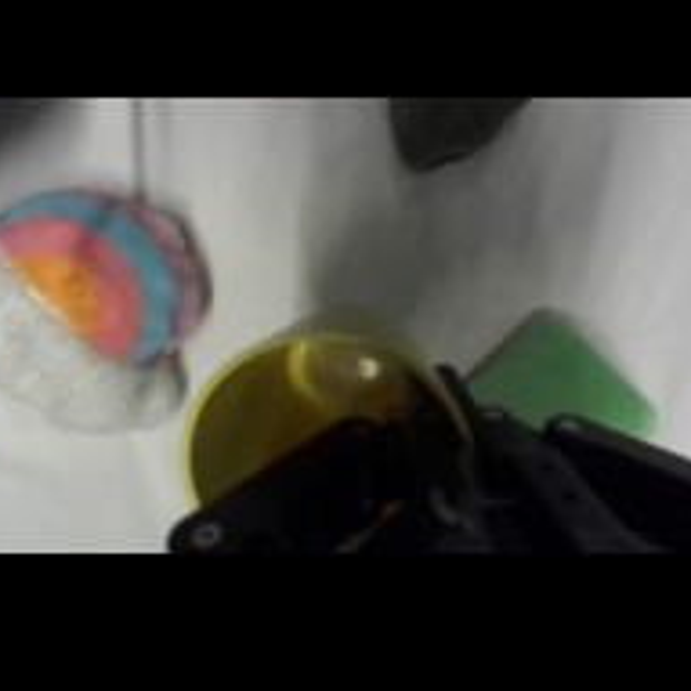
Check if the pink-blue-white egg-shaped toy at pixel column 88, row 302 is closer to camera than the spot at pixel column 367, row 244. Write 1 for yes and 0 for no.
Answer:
1
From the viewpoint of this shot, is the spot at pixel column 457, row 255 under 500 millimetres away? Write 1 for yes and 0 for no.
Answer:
1
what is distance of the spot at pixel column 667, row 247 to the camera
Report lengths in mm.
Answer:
226 millimetres
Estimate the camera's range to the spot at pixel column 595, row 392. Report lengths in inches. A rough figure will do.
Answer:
9 inches
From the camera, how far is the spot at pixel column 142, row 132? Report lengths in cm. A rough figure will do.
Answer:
22 centimetres
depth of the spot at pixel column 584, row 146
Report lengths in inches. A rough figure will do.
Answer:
8 inches
